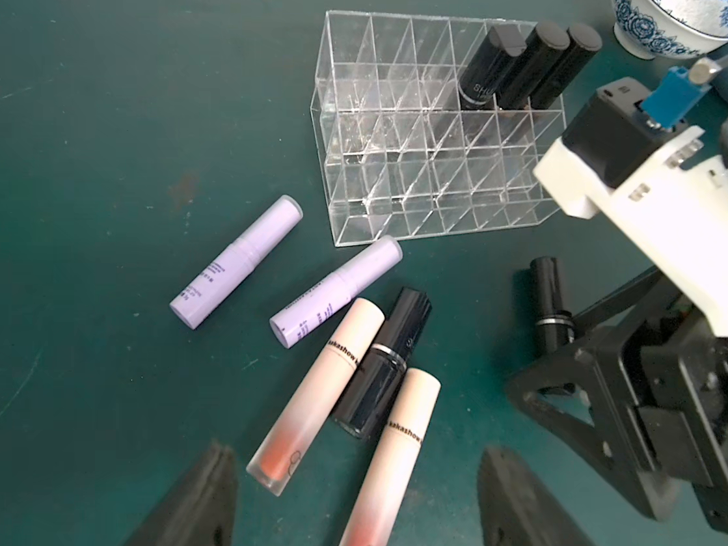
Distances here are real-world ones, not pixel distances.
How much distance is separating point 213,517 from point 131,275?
0.164 meters

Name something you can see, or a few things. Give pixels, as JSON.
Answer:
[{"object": "clear organizer", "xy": [416, 136]}]

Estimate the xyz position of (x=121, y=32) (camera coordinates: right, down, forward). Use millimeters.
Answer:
(-153, -142, 260)

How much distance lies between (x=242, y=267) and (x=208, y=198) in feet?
0.156

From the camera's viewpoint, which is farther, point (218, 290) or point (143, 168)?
point (143, 168)

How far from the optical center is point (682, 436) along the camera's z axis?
158mm

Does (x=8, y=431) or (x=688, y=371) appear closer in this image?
(x=688, y=371)

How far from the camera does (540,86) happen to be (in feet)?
0.769

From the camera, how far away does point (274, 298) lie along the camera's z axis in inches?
9.19

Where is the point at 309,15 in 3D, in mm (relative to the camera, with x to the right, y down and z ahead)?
(-40, -177, 303)

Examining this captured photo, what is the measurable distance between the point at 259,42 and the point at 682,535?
369 mm

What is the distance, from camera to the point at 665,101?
0.149m

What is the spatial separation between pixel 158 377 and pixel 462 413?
6.04 inches

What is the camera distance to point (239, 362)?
0.220 m

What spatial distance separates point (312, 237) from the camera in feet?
0.820

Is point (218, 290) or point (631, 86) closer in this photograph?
point (631, 86)

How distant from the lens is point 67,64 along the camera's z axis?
24.4 cm

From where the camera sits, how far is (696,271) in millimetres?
150
